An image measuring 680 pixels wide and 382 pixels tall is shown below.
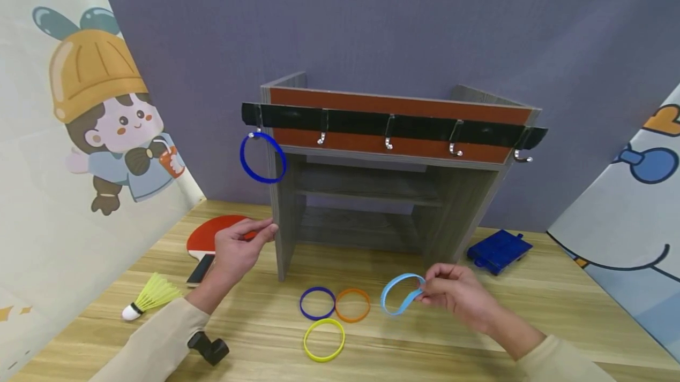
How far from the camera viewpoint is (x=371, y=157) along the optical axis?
1.121 feet

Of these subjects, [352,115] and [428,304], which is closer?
[352,115]

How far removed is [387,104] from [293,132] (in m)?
0.120

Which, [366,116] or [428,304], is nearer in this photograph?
[366,116]

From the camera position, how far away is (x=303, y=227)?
639 mm

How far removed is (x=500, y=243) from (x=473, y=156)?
0.402 metres

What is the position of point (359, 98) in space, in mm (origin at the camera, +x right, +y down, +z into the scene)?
(23, -119, 290)

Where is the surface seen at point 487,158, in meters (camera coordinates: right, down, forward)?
(0.189, -0.046, 0.323)

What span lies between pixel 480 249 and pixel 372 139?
1.476ft

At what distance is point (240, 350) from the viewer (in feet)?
1.237

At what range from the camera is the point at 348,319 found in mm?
438

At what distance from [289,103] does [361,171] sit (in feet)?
1.119

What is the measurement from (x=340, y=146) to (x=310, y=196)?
42.2cm

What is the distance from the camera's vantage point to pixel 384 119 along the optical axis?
0.987 ft

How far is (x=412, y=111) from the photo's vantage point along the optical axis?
0.292 meters

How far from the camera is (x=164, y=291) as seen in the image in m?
0.417

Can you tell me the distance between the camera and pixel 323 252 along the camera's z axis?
1.881ft

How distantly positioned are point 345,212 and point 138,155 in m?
0.489

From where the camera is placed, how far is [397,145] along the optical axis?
1.059 feet

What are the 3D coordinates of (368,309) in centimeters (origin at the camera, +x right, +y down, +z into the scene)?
(5.2, 24.2, 45.9)
